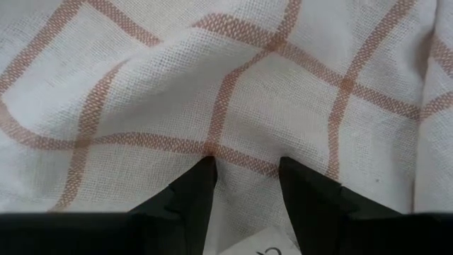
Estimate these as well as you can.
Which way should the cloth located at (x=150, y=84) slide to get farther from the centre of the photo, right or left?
left

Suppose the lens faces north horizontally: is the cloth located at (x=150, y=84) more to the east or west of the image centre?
west

